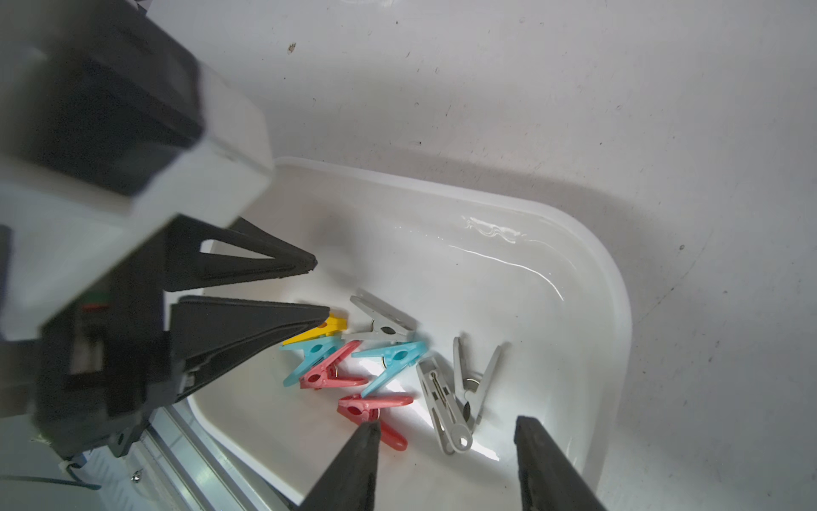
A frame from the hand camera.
Operator: If a vertical line swept across the image from right to left, which would it hit last: the light blue clothespin @ [321, 346] or the grey clothespin @ [452, 430]? Answer in JSON.
Robot: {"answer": "the light blue clothespin"}
Operator: If the robot's leftward approach in the camera view was meant to end in line with the light blue clothespin @ [321, 346], which error did it make, overshot or stopped short? Answer in JSON.
Robot: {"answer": "stopped short"}
Operator: Sideways bump of the red clothespin @ [358, 409] with the gripper: leading edge is right or left, camera view? Answer in JSON.
Robot: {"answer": "left"}
